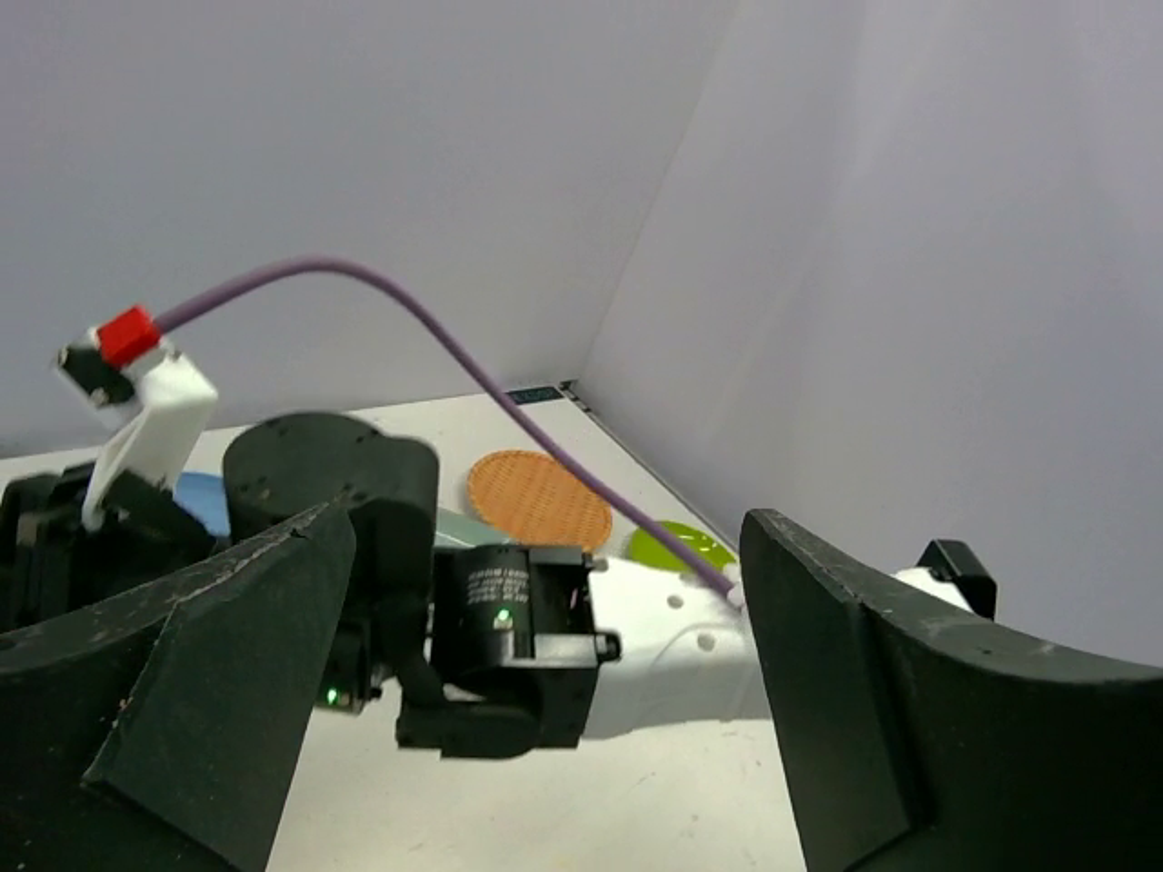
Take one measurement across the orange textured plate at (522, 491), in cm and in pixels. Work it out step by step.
Real size ≈ 17.8 cm
Edges: (475, 465), (606, 540)
Size in the image = √((606 - 475)² + (540 - 465)²) = 151 px
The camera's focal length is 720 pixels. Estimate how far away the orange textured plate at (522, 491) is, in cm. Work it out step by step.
Distance = focal length × real size / size in the image = 720 × 17.8 / 151 = 84.9 cm
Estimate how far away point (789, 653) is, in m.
0.117
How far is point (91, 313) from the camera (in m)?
0.615
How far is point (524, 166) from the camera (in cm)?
81.5
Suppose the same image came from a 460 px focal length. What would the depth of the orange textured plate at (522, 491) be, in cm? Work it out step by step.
Distance = focal length × real size / size in the image = 460 × 17.8 / 151 = 54.2 cm
